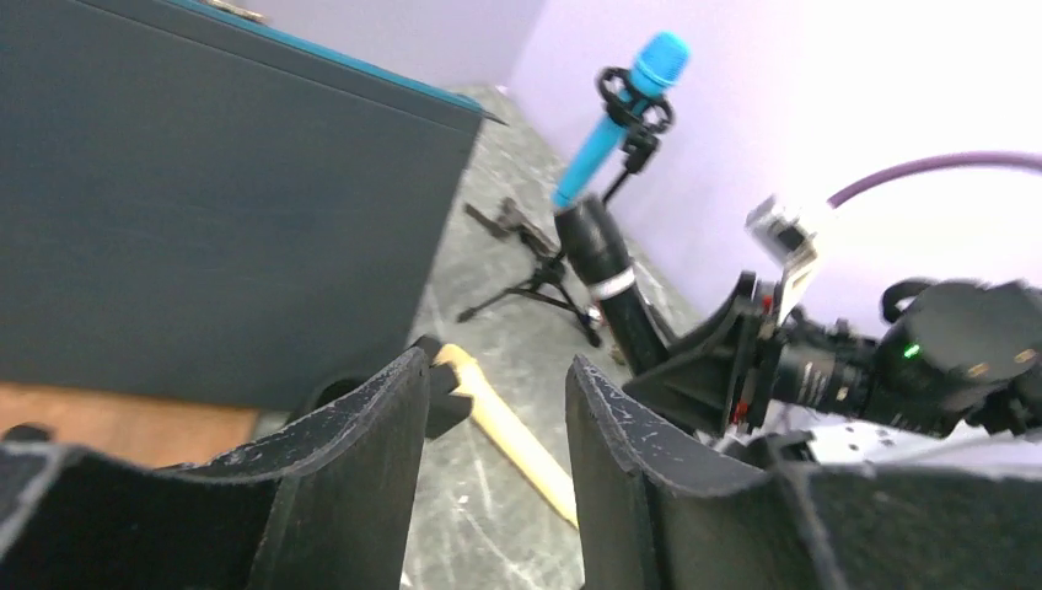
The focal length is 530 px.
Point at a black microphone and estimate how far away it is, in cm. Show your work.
Pixel: (595, 251)
Edges: (591, 297), (634, 273)
Apparent size = sqrt((634 - 591)^2 + (297 - 273)^2) = 49 px
Actual size: about 3.6 cm
Depth = focal length * actual size / apparent size = 530 * 3.6 / 49 = 38.9 cm
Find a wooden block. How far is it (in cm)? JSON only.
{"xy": [154, 430], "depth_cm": 41.4}
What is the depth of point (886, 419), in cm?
32.3
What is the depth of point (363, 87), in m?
0.35
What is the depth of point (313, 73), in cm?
33.9
